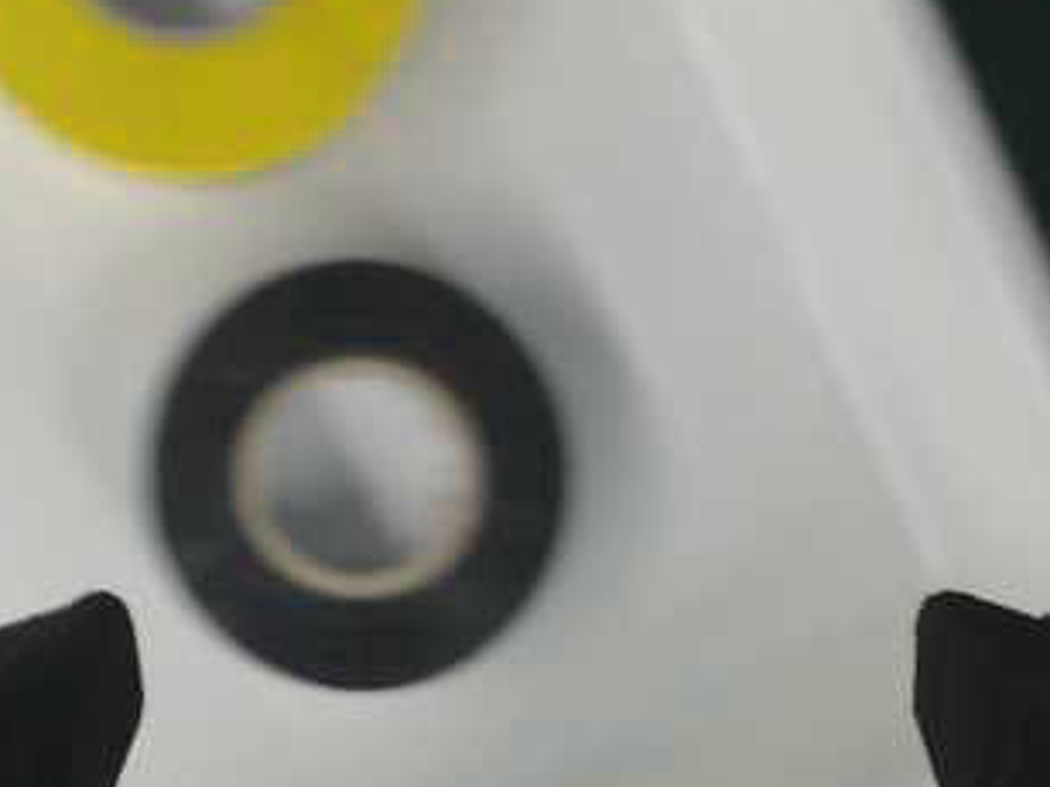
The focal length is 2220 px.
How much jaw opening does the black tape roll require? No need to be exact. 64 mm
